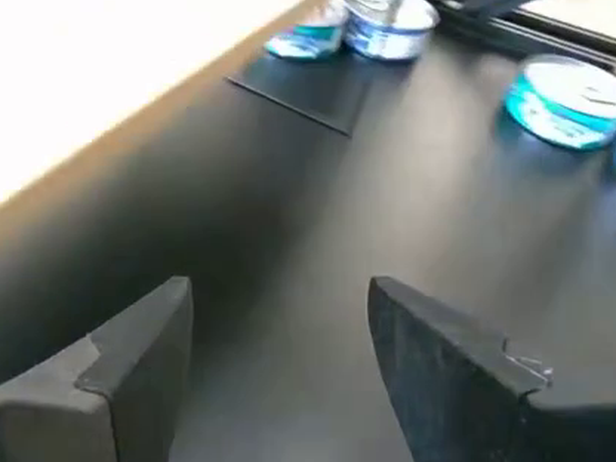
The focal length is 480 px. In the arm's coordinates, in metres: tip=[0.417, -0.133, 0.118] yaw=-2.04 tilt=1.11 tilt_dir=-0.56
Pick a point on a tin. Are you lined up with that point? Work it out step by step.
Tin: at (570, 102)
Going straight down, the gripper lands at: (213, 456)
Error right in the picture ~ 0.258 m
Error up in the picture ~ 0.246 m
Picture right, in the arm's axes = (cos(yaw), sin(yaw)) = (cos(-2.04), sin(-2.04)) = (-0.452, -0.892)
Picture up, in the arm's axes = (-sin(yaw), cos(yaw)) = (0.892, -0.452)
Move = error right * picture right + error up * picture up = 0.258 * (-0.452, -0.892) + 0.246 * (0.892, -0.452) = (0.103, -0.341) m
Target = tip + move = (0.417, -0.133) + (0.103, -0.341) = (0.520, -0.474) m
Distance to move = sqrt(0.103**2 + (-0.341)**2) = 0.356 m
Lined up (within 0.02 m)? 0.356 >= 0.02, so no
